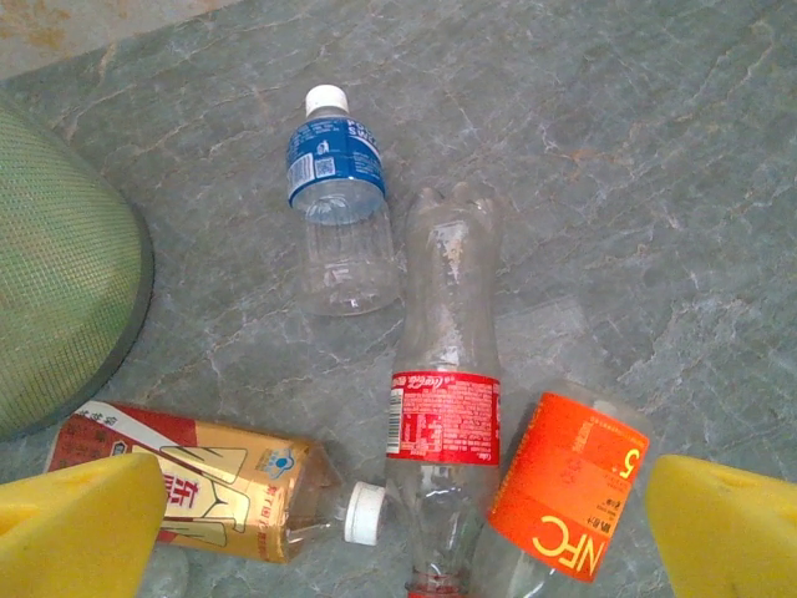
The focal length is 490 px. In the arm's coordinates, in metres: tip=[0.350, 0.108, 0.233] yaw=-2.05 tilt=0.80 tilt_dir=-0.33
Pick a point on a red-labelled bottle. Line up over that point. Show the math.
Red-labelled bottle: at (445, 417)
Going straight down, the gripper lands at: (452, 470)
Error right in the image ≈ -0.003 m
Error up in the image ≈ 0.025 m
Image right, in the arm's axes = (cos(yaw), sin(yaw)) = (cos(-2.05), sin(-2.05)) = (-0.461, -0.887)
Image up, in the arm's axes = (-sin(yaw), cos(yaw)) = (0.887, -0.461)
Move = error right · image right + error up · image up = -0.003 · (-0.461, -0.887) + 0.025 · (0.887, -0.461) = (0.024, -0.009) m
Target = tip + move = (0.350, 0.108) + (0.024, -0.009) = (0.374, 0.099) m
Distance to move = √(0.024² + (-0.009)²) = 0.026 m
Already lined up (within 0.02 m)? 0.026 ≥ 0.02, so no
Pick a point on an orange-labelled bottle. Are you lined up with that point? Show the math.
Orange-labelled bottle: at (567, 487)
Going straight down, the gripper lands at: (452, 470)
Error right in the image ≈ 0.054 m
Error up in the image ≈ -0.008 m
Image right, in the arm's axes = (cos(yaw), sin(yaw)) = (cos(-2.05), sin(-2.05)) = (-0.461, -0.887)
Image up, in the arm's axes = (-sin(yaw), cos(yaw)) = (0.887, -0.461)
Move = error right · image right + error up · image up = 0.054 · (-0.461, -0.887) + (-0.008) · (0.887, -0.461) = (-0.032, -0.044) m
Target = tip + move = (0.350, 0.108) + (-0.032, -0.044) = (0.318, 0.064) m
Distance to move = √((-0.032)² + (-0.044)²) = 0.054 m
Lined up (within 0.02 m)? 0.054 ≥ 0.02, so no
